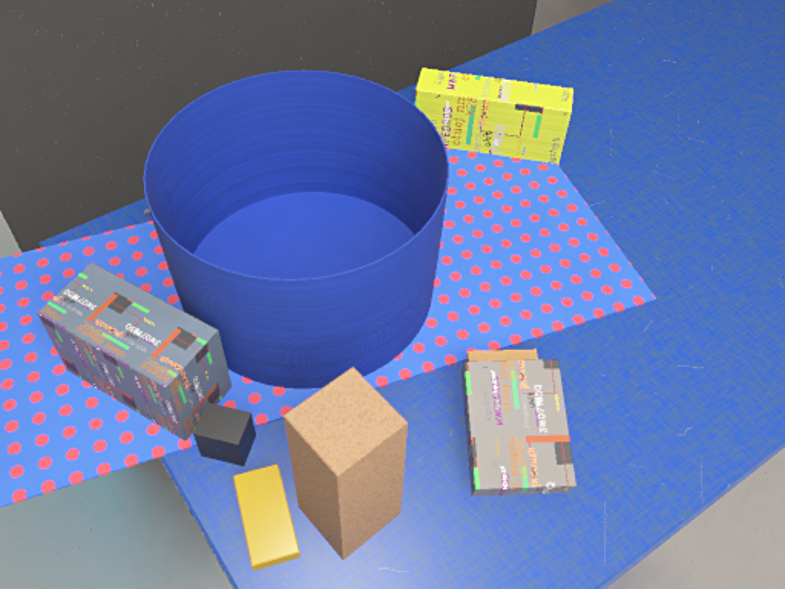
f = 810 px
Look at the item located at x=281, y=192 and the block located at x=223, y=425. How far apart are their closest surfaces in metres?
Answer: 0.043 metres
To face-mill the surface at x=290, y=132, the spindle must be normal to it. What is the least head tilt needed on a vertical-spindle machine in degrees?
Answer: 89°
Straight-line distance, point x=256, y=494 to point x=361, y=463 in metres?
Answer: 0.138 metres
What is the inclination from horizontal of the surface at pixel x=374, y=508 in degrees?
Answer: 90°
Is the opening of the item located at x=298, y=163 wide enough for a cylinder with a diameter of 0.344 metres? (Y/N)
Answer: N
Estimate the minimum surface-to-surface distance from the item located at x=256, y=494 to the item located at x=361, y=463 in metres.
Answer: 0.007 metres
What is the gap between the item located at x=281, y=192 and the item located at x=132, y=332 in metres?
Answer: 0.009 metres
